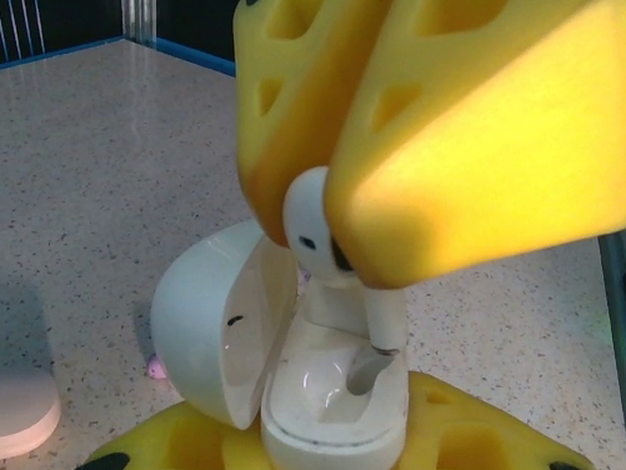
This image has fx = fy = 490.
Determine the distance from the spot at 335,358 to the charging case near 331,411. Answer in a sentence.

Taking depth into account, the spot at 335,358 and the charging case near 331,411 are 0.9 cm apart.

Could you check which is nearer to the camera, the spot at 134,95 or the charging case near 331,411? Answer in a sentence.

In the comparison between the spot at 134,95 and the charging case near 331,411, the closer to the camera is the charging case near 331,411.

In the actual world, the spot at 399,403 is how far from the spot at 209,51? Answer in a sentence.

The real-world distance between the spot at 399,403 and the spot at 209,51 is approximately 80.3 cm.

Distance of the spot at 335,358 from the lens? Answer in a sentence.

In camera coordinates, the spot at 335,358 has a depth of 7.2 cm.

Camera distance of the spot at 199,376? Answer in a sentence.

Along the camera's viewing axis, the spot at 199,376 is 6.0 cm out.

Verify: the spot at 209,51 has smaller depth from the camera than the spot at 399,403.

No

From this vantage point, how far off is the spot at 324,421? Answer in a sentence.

The z-distance from the camera to the spot at 324,421 is 6.3 cm.

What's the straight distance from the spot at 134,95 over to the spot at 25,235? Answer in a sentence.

The distance of the spot at 134,95 from the spot at 25,235 is about 28.2 cm.

